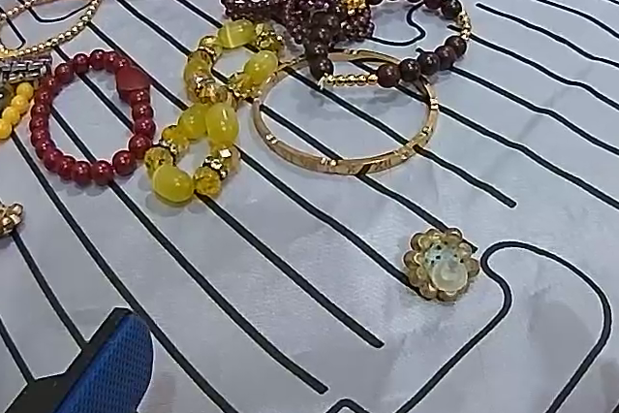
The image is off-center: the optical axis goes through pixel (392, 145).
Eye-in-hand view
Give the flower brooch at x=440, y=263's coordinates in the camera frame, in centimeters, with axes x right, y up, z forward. (1.1, -2.8, 14.6)
